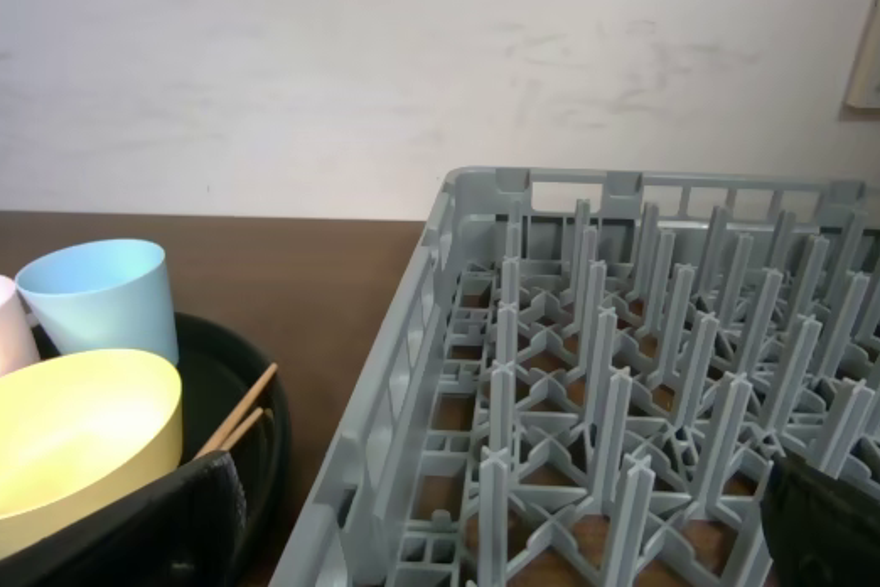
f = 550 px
Distance from the claw tips to the pink cup seen at <0, 344> is estimated at 34.3 centimetres.
